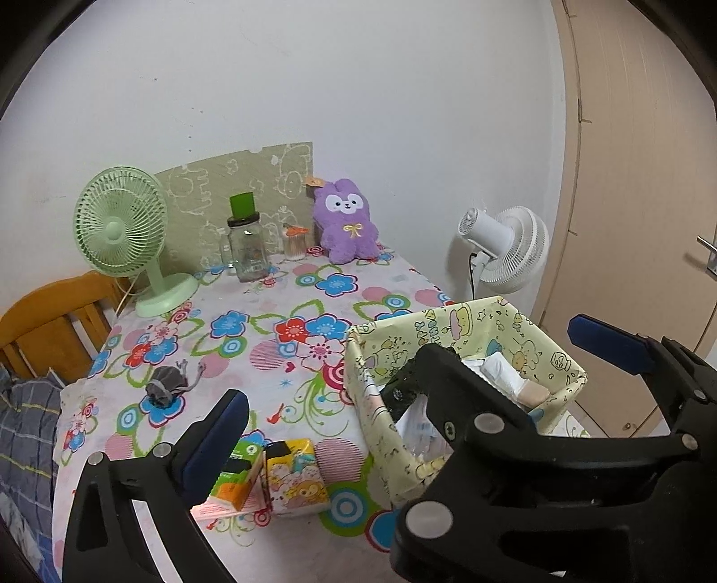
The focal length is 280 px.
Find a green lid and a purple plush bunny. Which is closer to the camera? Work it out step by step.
Green lid: at (242, 203), depth ~ 48.7 cm
Purple plush bunny: at (349, 235), depth ~ 59.6 cm
Compare the depths: 48.7 < 59.6
Answer: green lid
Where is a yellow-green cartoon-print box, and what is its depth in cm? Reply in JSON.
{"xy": [479, 328], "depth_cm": 31.0}
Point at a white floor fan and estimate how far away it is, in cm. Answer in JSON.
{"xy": [511, 243], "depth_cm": 70.6}
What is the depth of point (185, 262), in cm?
61.0
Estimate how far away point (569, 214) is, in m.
0.88
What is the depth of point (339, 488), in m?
0.22
